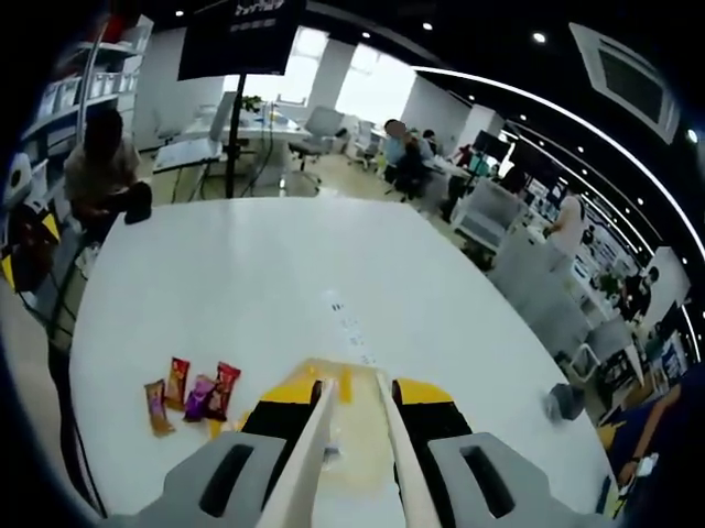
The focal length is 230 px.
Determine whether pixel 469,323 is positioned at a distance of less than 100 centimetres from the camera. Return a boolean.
true
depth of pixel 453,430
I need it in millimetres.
60
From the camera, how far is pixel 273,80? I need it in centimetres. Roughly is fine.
303
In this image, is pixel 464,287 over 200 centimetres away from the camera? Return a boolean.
false
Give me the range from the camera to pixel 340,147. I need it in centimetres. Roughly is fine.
448
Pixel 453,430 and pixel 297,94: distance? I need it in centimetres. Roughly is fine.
500
